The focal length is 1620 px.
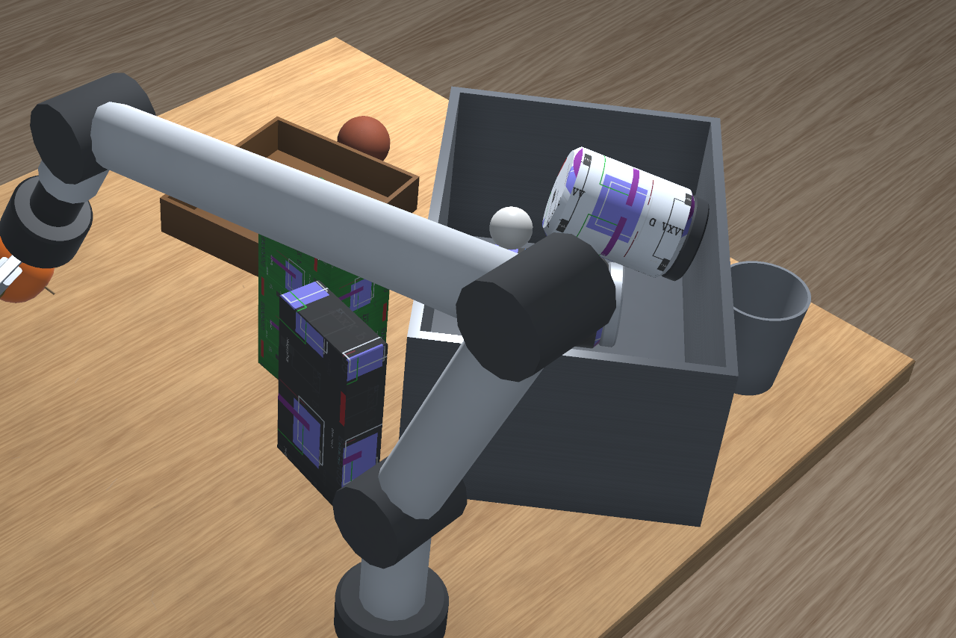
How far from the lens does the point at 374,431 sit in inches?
51.63

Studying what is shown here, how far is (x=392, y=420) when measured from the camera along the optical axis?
56.67 inches

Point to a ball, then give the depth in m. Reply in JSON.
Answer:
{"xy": [366, 136], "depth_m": 1.700}

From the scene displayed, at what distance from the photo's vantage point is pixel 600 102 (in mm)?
3177

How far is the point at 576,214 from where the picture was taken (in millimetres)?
1455

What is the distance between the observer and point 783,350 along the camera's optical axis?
1476 mm

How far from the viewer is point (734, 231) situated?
2878 mm

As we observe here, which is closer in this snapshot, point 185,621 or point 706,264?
point 185,621

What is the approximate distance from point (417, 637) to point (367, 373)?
206mm

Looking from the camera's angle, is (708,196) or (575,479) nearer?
(575,479)

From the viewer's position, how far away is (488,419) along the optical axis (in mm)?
1036

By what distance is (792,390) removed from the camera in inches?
59.86

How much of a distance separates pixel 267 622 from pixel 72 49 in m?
2.14

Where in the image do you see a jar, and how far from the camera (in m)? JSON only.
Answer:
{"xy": [627, 214], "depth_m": 1.456}

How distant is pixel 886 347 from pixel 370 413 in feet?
1.86

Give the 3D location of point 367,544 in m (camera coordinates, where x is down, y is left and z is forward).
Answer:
(0.161, 0.079, 1.161)

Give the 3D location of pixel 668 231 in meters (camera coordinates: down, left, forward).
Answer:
(-0.078, -0.171, 1.461)

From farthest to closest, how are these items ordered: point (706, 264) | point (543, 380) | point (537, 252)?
point (706, 264) → point (543, 380) → point (537, 252)

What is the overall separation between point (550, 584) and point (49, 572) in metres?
0.40
